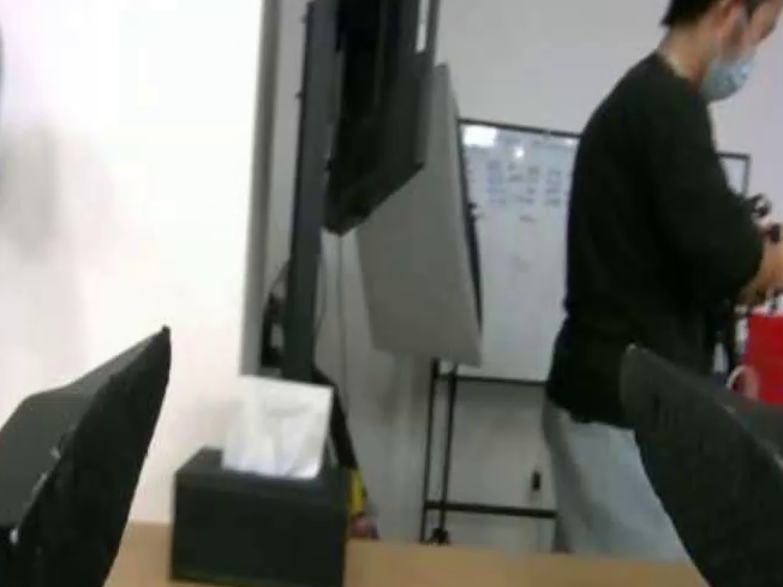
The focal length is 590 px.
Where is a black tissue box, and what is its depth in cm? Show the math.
Location: (247, 531)
Endpoints: (173, 511), (347, 534)
Apparent size = √((347 − 173)² + (534 − 511)²) = 176 px
True size ≈ 19.5 cm
Depth = focal length × true size / apparent size = 590 × 19.5 / 176 = 65.4 cm
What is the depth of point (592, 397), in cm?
133.1
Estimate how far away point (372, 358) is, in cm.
321.9
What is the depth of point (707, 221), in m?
1.193
